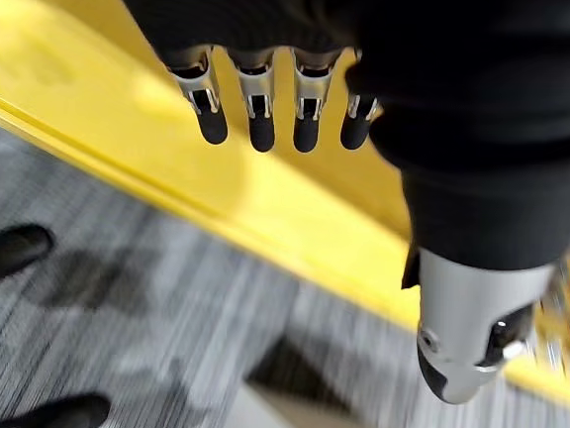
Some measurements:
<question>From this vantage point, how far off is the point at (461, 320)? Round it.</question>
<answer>Roughly 11cm from the viewpoint.</answer>
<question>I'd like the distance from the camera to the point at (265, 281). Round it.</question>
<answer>Roughly 72cm from the viewpoint.</answer>
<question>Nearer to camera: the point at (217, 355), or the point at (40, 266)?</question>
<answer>The point at (40, 266).</answer>
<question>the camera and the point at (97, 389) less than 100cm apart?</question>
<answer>yes</answer>
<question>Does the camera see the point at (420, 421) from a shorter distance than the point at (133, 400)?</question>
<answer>no</answer>
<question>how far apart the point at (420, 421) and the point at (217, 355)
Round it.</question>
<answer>Roughly 69cm.</answer>
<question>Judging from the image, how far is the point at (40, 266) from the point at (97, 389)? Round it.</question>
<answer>Best guess: 24cm.</answer>
